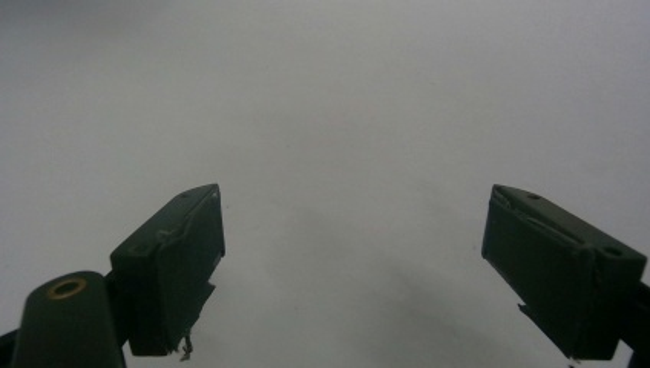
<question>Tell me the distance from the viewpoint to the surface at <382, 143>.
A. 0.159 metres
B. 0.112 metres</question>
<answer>A</answer>
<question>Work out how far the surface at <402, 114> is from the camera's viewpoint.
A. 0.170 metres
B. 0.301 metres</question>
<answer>A</answer>
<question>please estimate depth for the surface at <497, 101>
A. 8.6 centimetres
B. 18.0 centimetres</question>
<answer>B</answer>
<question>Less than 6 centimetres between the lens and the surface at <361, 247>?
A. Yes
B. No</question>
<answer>B</answer>
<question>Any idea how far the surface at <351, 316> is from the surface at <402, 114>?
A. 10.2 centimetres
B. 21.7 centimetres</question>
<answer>A</answer>
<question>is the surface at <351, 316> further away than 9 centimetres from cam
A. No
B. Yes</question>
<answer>B</answer>
